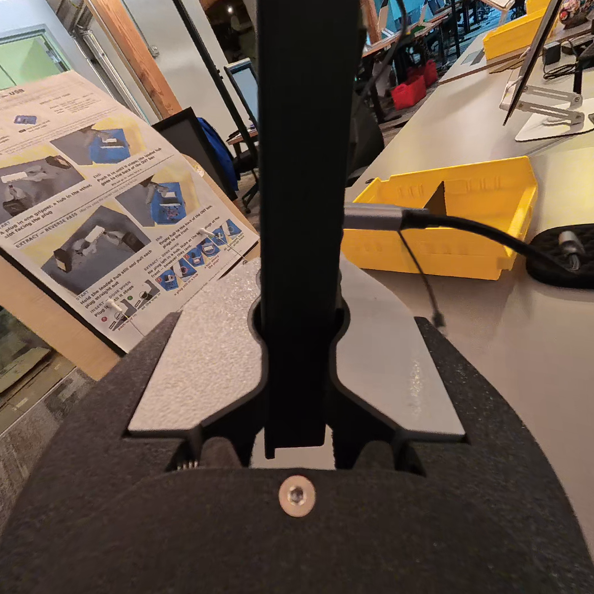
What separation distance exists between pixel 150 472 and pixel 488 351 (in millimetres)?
419

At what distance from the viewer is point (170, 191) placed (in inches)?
19.34

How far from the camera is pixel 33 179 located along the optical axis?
1.327ft

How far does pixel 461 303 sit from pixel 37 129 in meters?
0.669

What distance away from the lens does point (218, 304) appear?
0.098 meters

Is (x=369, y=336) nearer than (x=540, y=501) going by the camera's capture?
No

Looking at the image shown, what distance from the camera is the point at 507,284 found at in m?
0.444

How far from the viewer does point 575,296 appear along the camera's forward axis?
1.266 feet

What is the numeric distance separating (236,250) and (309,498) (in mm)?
507

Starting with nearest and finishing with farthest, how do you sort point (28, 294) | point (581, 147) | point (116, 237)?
point (28, 294), point (116, 237), point (581, 147)

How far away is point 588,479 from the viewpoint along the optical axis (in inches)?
10.39

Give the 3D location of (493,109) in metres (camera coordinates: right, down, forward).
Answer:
(0.705, -0.677, 1.054)

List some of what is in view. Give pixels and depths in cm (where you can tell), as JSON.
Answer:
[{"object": "black hub", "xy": [301, 152], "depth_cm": 6.4}, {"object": "grey plug", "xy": [372, 216], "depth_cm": 10.0}, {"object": "yellow bin", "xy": [449, 234]}]

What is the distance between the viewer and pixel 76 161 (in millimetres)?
436

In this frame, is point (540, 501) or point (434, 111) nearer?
point (540, 501)

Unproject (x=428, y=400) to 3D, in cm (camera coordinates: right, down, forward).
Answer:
(3.0, 2.3, 7.0)

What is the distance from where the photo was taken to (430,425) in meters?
0.066

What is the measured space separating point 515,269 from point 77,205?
638 millimetres
